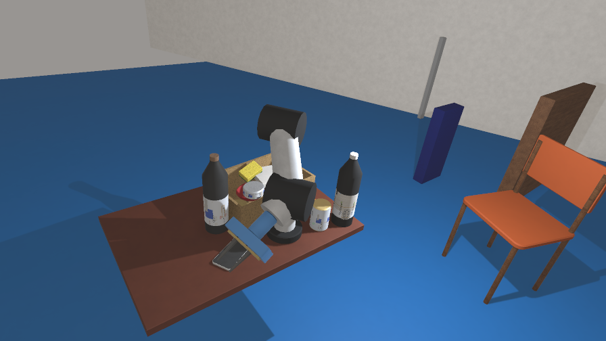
From where the camera stands, is the bottle at [347, 192] or pixel [312, 192] closer?
a) the bottle at [347, 192]
b) pixel [312, 192]
b) pixel [312, 192]
From this vantage point, how far off is the can at [320, 214]?
a) 1.34 metres
b) 2.88 metres
a) 1.34 metres
What's the straight distance from the sponge at [250, 171] over to the bottle at [347, 192]?
a) 0.20 metres
b) 0.90 metres
c) 0.42 metres
c) 0.42 metres
Which is closer to where the photo was taken from, pixel [377, 195] or the sponge at [250, 171]?
a) the sponge at [250, 171]
b) pixel [377, 195]
a) the sponge at [250, 171]
At what distance from the camera does pixel [122, 195] appear?
a) 25.15 metres
b) 5.48 metres
c) 11.74 metres
d) 2.55 metres
d) 2.55 metres
Quick one: depth of pixel [474, 302]?
a) 8.34 metres
b) 4.12 metres
c) 2.03 metres
d) 16.91 metres
c) 2.03 metres
the camera and pixel [268, 174] more than 3 metres apart?
a) No
b) Yes
a) No
Measure the can at [320, 214] to pixel [122, 195], straight line.
a) 1.83 metres
b) 0.94 metres
c) 3.54 metres
d) 6.85 metres
a) 1.83 metres
